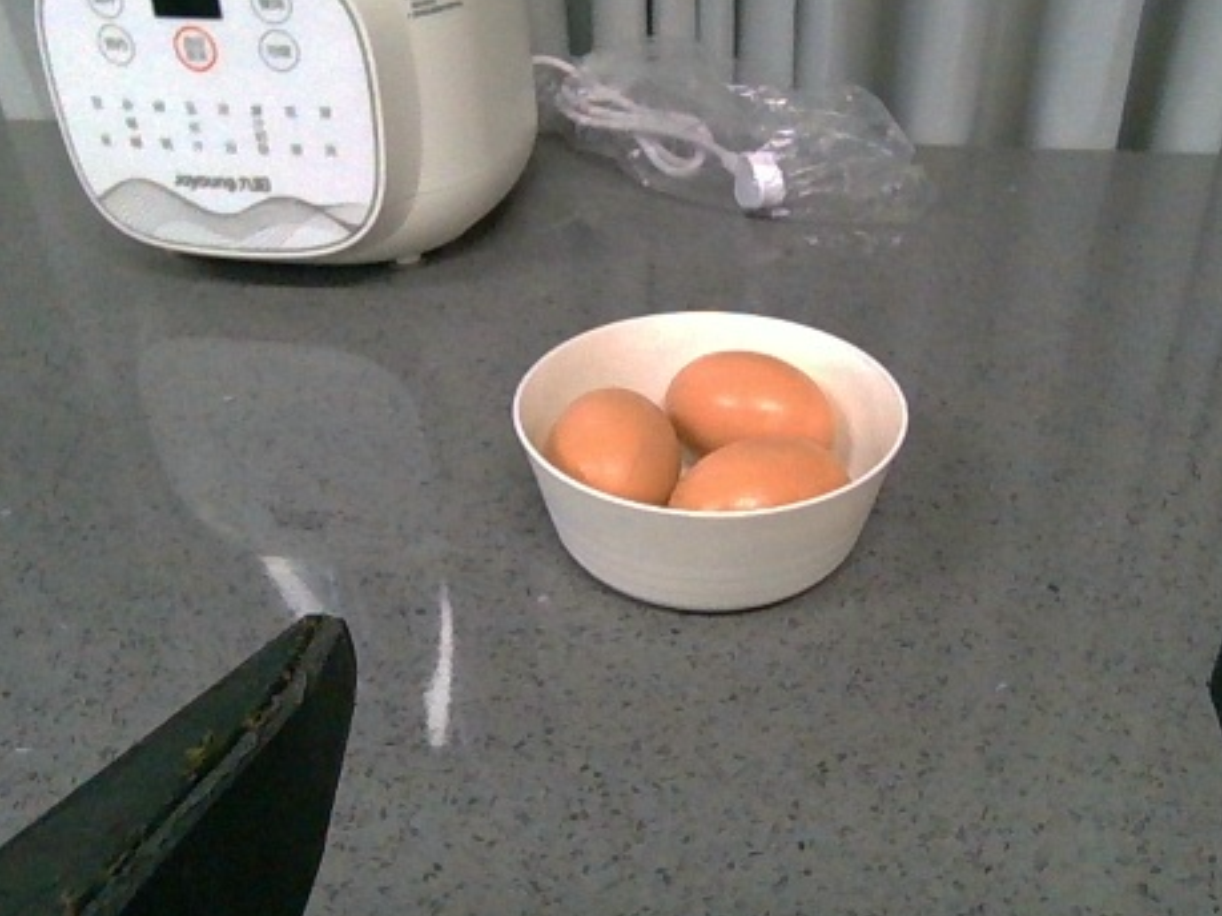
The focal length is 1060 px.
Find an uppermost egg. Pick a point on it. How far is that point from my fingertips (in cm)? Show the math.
Where the fingertips would meet: pixel (761, 645), depth ≈ 10.0 cm
Uppermost egg: pixel (733, 395), depth ≈ 34.3 cm
Forward = object depth - fingertip depth = 34.3 - 10.0 = 24.3 cm
Right of the fingertips ≈ 1.0 cm
Down from the fingertips ≈ -2.6 cm
Distance = √(forward² + right² + down²) = √(24.3² + 1.0² + (-2.6)²) = 24.5 cm
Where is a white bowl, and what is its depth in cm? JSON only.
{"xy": [685, 560], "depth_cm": 28.7}
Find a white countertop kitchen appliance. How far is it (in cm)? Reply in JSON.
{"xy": [283, 22], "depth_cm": 42.7}
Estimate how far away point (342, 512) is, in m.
0.35
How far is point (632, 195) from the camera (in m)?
0.61
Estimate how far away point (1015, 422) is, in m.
0.40
